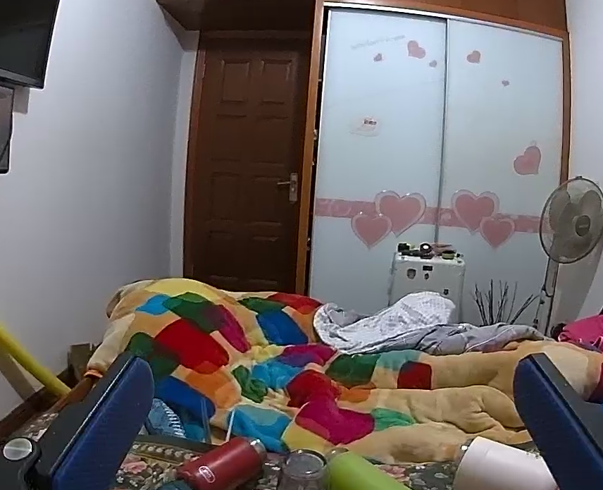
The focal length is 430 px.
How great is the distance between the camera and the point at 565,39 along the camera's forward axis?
2.14 metres

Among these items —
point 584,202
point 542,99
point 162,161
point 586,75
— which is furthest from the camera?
point 162,161

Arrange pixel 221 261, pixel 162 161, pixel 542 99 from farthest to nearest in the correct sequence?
1. pixel 221 261
2. pixel 162 161
3. pixel 542 99

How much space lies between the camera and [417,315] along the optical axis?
125.2 cm

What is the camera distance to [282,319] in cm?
130.5

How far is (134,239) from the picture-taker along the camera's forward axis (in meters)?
2.56

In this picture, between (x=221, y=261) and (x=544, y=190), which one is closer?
(x=544, y=190)

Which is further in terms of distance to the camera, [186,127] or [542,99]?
[186,127]

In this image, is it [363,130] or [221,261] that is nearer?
[363,130]

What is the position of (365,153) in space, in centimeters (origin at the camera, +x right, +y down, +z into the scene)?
(36.2, -51.9, 240.1)

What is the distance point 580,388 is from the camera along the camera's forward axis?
803 mm

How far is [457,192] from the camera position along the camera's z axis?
2.37 metres

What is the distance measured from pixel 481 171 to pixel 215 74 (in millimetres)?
2001

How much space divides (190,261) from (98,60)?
1726 millimetres

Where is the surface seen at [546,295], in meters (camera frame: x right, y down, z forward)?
(1.301, 0.279, 2.035)

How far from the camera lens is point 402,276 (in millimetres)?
2130

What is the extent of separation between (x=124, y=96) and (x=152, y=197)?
0.78m

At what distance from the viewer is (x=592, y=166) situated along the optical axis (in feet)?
6.53

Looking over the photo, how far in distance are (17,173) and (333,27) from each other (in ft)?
6.13

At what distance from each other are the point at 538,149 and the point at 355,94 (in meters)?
1.16

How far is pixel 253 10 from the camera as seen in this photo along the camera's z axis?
8.311 ft

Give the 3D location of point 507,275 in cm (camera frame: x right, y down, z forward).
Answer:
(122.1, 18.6, 236.9)

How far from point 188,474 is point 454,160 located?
226.5 cm
